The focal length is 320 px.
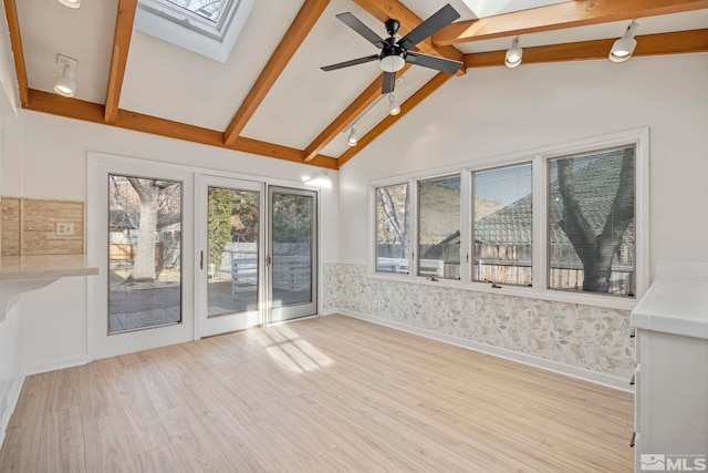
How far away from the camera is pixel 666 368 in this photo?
1.09 metres

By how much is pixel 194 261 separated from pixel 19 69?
7.38 ft

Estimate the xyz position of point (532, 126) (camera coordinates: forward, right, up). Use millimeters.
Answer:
(3201, 1767, 1083)

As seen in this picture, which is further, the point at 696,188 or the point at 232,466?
the point at 696,188

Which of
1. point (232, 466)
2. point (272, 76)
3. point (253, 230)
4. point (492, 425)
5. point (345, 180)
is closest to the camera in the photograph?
point (232, 466)

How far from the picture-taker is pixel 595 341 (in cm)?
280

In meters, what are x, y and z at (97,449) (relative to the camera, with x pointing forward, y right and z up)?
(1.92, -1.52, -1.26)

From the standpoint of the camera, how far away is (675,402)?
1.07 m

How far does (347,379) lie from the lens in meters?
2.88

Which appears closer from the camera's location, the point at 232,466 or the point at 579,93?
the point at 232,466

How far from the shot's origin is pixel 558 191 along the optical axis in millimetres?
3137

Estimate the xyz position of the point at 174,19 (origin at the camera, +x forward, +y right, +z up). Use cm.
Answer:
(283, -157, 190)

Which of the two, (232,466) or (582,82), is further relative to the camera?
(582,82)

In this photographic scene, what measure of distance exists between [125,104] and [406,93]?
10.6ft

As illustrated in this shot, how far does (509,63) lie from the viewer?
2.71 metres

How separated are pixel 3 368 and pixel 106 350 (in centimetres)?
140

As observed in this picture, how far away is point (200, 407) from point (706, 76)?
4422 millimetres

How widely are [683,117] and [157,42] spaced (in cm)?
431

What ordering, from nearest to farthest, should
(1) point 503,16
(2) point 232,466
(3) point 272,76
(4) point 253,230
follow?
(2) point 232,466 < (1) point 503,16 < (3) point 272,76 < (4) point 253,230

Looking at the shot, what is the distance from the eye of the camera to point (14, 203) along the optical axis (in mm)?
2787

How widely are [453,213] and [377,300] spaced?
1709 mm

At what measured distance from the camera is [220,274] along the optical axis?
417cm

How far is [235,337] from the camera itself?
4.09 meters
